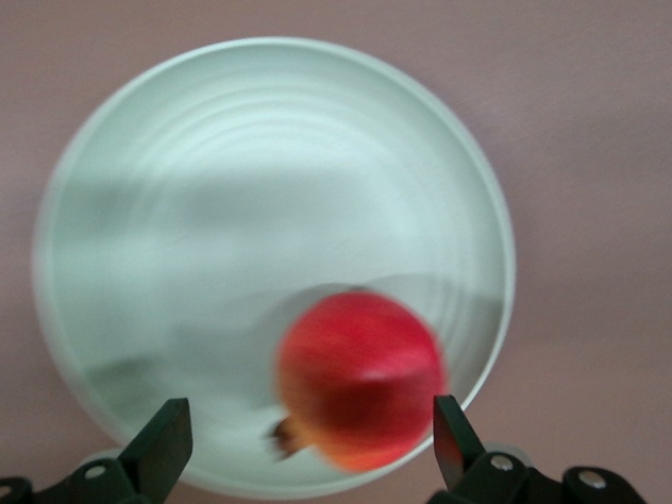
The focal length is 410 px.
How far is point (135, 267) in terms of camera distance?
8.31 inches

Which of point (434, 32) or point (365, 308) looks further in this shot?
point (434, 32)

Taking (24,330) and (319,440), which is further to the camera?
(24,330)

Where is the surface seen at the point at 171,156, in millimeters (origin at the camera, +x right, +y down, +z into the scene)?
(-80, -46, 201)

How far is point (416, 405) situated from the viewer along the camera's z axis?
0.166 meters

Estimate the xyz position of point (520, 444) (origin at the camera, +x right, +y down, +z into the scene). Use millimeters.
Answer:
(108, 113, 237)

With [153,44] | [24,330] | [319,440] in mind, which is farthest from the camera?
[24,330]

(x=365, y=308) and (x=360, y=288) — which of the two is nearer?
(x=365, y=308)

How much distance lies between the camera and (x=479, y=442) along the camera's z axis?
0.379 feet

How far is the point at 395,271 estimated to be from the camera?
0.215 m

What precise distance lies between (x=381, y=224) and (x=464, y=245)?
43mm

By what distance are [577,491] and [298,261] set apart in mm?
152

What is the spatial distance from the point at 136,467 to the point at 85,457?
16.5 centimetres

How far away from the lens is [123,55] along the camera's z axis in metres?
0.198

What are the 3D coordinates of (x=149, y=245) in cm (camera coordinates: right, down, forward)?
(-9.5, -0.4, 21.0)

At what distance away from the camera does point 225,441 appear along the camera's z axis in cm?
22.5

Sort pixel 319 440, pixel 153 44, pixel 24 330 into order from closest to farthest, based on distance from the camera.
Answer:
pixel 319 440 < pixel 153 44 < pixel 24 330

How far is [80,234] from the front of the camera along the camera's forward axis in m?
0.199

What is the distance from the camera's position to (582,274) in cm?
22.0

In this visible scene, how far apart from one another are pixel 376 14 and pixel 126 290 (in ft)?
0.611

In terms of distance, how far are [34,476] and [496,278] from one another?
283 mm

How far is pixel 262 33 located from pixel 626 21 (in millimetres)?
177

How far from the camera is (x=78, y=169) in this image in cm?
18.9
